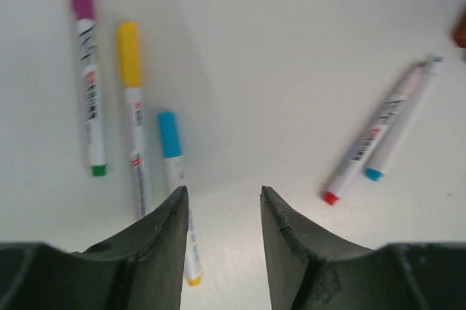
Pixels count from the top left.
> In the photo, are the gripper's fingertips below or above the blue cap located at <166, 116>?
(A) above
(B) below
B
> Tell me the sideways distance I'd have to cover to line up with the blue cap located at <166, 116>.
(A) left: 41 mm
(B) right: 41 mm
A
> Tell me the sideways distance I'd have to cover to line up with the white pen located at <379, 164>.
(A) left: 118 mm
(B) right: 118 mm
B
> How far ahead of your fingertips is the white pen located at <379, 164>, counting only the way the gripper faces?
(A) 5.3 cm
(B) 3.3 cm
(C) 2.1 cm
A
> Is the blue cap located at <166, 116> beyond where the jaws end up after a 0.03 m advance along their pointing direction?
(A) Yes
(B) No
A
